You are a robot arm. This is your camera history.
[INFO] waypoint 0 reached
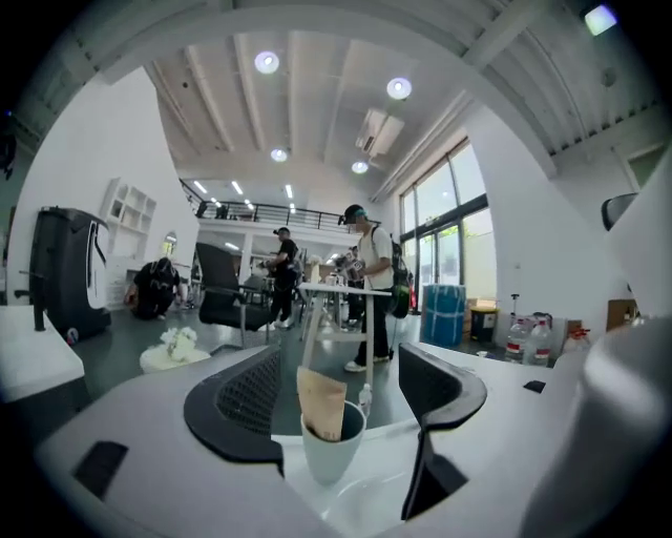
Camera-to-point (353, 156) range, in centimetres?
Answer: 520 cm
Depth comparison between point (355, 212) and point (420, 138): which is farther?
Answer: point (420, 138)
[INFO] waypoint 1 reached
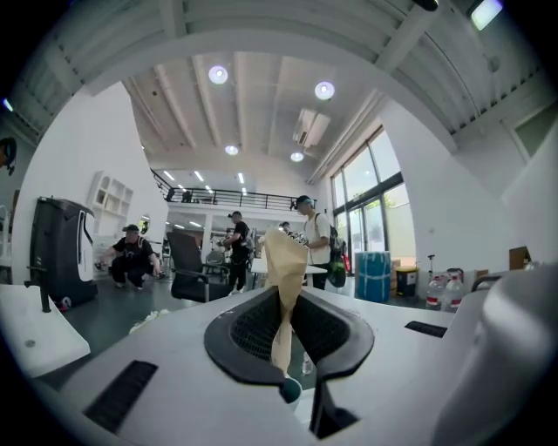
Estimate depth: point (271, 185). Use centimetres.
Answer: 601 cm
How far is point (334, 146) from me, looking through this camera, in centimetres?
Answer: 407 cm
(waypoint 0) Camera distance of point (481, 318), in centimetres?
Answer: 186 cm
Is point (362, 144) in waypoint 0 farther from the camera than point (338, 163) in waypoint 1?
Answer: no
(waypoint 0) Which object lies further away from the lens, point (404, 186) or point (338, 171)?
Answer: point (338, 171)
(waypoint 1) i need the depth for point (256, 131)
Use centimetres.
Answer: 496 cm
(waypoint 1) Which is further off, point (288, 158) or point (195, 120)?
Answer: point (288, 158)
